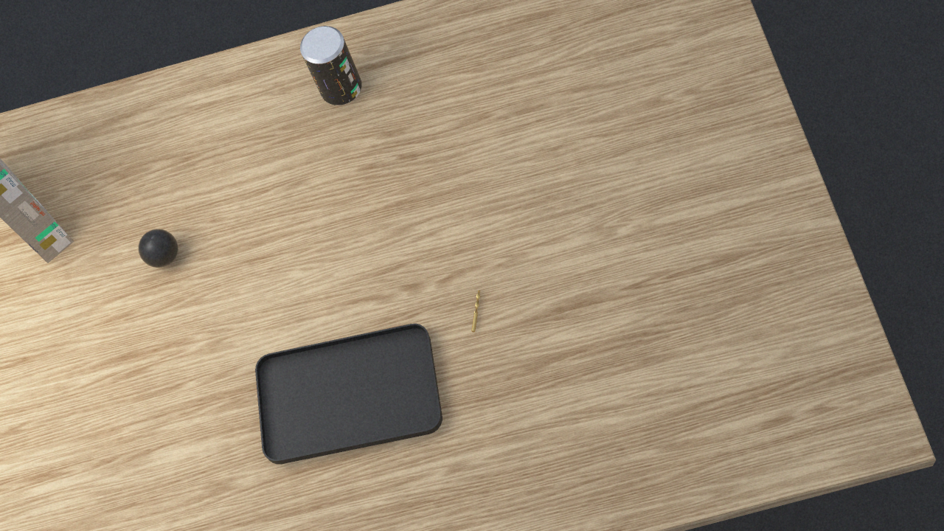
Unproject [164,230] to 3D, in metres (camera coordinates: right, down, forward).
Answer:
(-0.449, -0.051, 1.902)

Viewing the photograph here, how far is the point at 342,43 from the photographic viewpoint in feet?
6.24

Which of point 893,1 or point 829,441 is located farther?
point 893,1

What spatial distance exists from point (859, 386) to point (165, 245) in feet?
3.22

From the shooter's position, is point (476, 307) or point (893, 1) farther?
point (893, 1)

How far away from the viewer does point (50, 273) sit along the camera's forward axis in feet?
6.40

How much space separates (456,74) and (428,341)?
0.44 meters

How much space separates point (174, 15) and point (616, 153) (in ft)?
4.79

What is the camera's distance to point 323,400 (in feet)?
5.88

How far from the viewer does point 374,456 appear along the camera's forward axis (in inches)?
68.87

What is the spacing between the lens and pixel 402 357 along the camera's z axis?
5.910 feet

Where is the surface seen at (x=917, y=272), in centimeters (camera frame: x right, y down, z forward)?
(83.0, 1.3, 243.6)

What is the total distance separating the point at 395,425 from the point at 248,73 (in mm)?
645

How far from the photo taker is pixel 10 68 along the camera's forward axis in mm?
2982

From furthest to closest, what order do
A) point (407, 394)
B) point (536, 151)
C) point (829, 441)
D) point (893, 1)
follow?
1. point (893, 1)
2. point (536, 151)
3. point (407, 394)
4. point (829, 441)

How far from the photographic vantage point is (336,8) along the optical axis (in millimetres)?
2911

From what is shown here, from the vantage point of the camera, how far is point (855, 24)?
2.69 metres
